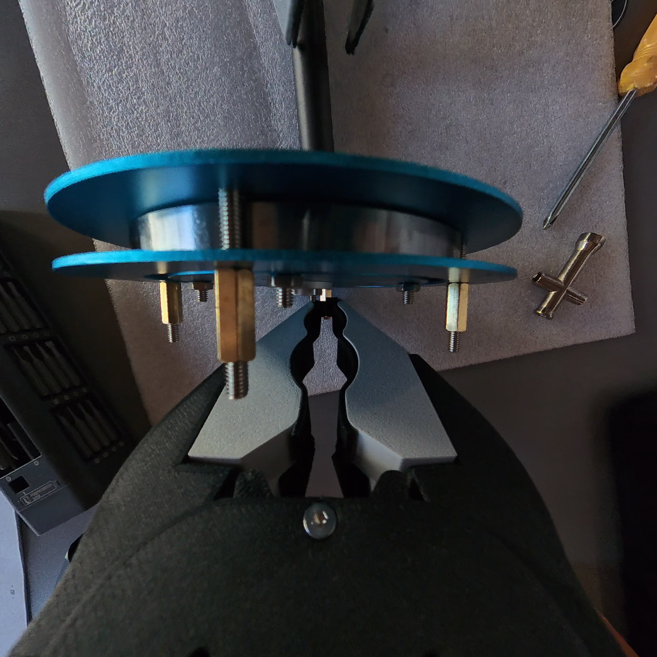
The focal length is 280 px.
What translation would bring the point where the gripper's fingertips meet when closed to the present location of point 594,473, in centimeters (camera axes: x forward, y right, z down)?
(1.4, 16.1, 10.2)

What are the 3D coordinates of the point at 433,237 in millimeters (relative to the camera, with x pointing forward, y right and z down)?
(65, 25, -22)

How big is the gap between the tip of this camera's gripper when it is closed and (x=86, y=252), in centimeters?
13.9

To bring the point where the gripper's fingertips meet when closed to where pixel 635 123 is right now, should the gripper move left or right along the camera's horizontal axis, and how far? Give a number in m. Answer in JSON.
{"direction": "right", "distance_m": 0.159}

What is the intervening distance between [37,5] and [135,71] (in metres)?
0.055

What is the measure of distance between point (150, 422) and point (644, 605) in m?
0.317

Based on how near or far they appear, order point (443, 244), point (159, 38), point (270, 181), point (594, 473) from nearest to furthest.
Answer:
point (270, 181)
point (443, 244)
point (159, 38)
point (594, 473)

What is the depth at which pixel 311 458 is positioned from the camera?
0.552 ft

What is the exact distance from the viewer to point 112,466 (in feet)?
0.486

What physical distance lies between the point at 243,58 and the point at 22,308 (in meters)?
0.174

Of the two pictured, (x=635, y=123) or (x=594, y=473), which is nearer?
(x=635, y=123)

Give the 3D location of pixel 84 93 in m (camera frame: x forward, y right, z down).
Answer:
(0.142, -0.126, -0.121)

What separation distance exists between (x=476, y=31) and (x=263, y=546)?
220 mm

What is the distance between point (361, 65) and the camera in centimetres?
13.8

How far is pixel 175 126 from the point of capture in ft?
0.469

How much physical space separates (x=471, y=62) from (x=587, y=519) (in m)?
0.268

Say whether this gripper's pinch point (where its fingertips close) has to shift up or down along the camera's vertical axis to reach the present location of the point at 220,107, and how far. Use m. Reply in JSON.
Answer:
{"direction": "up", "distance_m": 0.099}

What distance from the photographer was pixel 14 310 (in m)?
0.143

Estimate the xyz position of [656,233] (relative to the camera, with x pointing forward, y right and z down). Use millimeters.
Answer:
(149, 178, -51)

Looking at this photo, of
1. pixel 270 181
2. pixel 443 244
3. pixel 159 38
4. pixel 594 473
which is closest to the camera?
pixel 270 181

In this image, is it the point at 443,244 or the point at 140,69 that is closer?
the point at 443,244

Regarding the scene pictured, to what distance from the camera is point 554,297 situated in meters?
0.144

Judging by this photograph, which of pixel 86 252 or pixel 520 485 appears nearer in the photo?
pixel 520 485

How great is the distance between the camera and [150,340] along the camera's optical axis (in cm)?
15.9

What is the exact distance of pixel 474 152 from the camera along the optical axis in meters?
0.143

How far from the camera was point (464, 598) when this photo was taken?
4.1cm

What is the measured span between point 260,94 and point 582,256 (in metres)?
0.184
